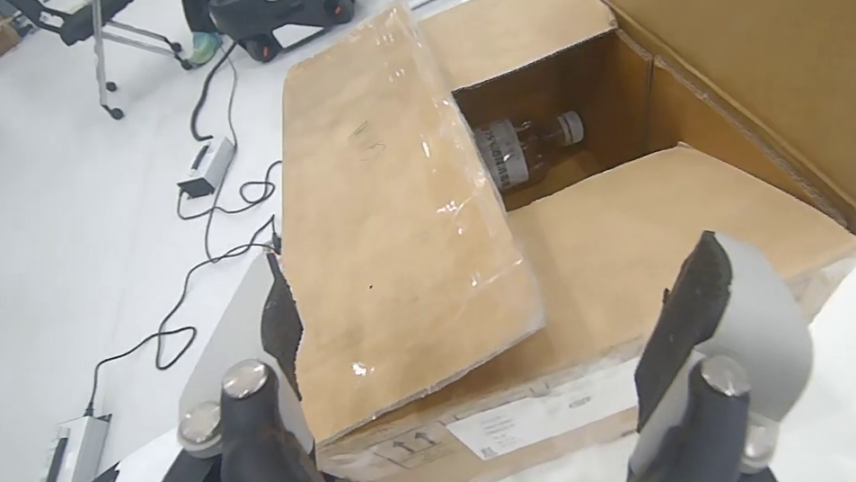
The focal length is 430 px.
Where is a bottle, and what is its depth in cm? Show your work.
Pixel: (518, 155)
Endpoints: (525, 120), (541, 179)
Size in the image = √((541 - 525)² + (179 - 120)²) = 61 px
True size ≈ 5.7 cm
Distance = focal length × true size / size in the image = 430 × 5.7 / 61 = 40.2 cm
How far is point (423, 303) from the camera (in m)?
0.169
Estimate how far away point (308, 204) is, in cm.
23.9
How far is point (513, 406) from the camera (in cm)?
17.8
